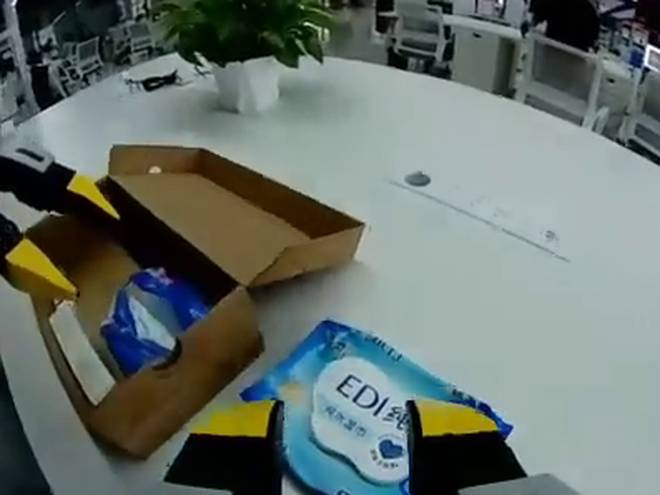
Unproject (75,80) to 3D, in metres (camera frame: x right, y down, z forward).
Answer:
(-3.812, -2.473, 3.752)

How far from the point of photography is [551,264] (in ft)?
1.217

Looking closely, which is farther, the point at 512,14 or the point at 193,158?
the point at 512,14

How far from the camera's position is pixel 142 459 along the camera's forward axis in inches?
8.74

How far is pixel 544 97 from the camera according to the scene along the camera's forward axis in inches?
61.03

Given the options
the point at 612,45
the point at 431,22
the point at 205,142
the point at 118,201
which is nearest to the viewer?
the point at 118,201

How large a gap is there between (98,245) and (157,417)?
29.5 cm

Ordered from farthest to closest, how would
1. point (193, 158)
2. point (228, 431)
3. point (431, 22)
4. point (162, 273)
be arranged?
point (431, 22)
point (193, 158)
point (162, 273)
point (228, 431)

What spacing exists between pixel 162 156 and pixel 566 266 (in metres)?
0.562

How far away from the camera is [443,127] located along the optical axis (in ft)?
2.153

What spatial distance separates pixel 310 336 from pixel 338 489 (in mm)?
122

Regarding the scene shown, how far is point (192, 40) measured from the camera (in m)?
0.626

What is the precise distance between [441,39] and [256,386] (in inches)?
129.38

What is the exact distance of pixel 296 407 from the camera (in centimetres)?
23.2

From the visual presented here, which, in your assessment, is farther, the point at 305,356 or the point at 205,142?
the point at 205,142

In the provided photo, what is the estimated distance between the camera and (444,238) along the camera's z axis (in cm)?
41.2

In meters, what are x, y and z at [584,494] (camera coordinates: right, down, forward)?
(0.209, 0.207, 0.178)

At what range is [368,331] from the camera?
1.051 ft

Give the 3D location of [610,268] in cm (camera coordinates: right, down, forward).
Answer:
(37.7, 2.8, 36.0)

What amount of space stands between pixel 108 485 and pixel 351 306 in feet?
0.956

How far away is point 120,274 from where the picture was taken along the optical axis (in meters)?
0.376

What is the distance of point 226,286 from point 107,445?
7.53 inches

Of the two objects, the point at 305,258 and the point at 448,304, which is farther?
the point at 448,304
